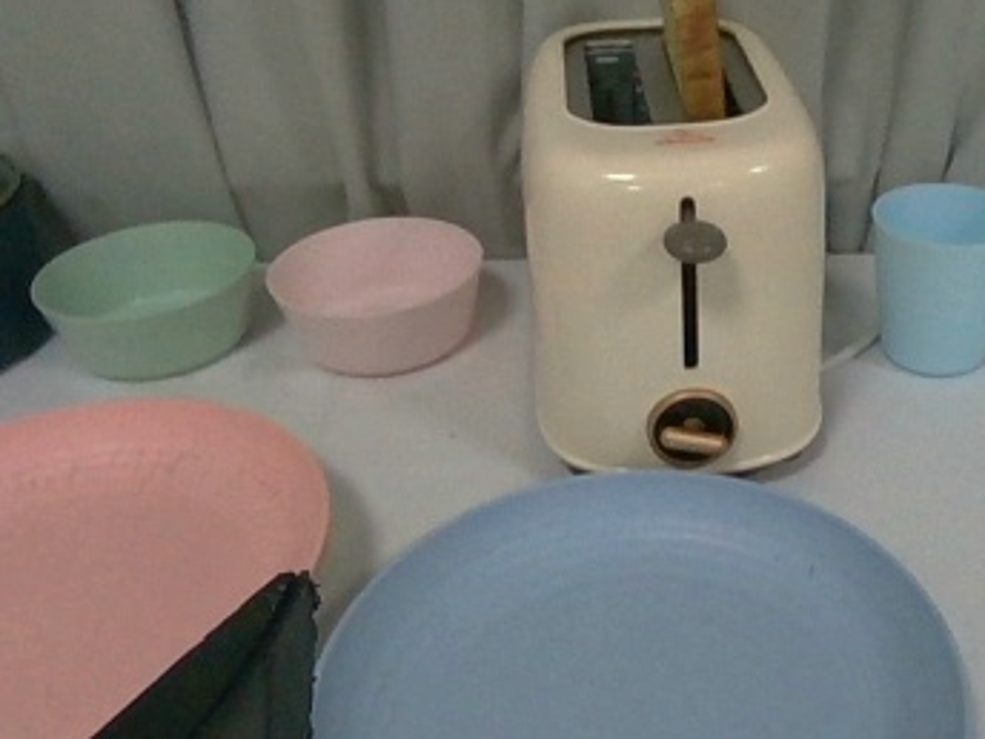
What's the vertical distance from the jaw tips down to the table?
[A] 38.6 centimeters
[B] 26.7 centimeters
[B] 26.7 centimeters
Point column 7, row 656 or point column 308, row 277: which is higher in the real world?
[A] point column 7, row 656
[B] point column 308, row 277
[B] point column 308, row 277
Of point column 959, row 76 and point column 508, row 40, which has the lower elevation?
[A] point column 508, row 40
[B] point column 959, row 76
[B] point column 959, row 76
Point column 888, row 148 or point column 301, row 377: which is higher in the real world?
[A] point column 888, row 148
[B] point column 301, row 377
[A] point column 888, row 148
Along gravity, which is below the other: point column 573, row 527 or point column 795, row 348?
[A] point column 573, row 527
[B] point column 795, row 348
[A] point column 573, row 527
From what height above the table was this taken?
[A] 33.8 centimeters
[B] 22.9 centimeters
[A] 33.8 centimeters
